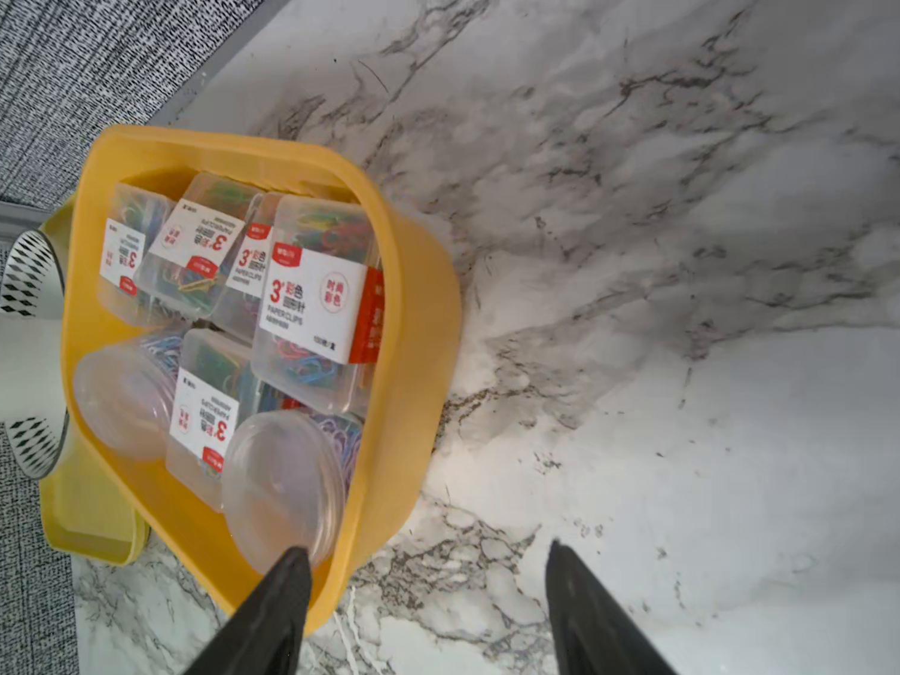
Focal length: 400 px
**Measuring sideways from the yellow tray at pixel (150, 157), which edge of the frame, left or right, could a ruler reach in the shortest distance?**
left

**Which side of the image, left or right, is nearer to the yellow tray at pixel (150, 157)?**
left

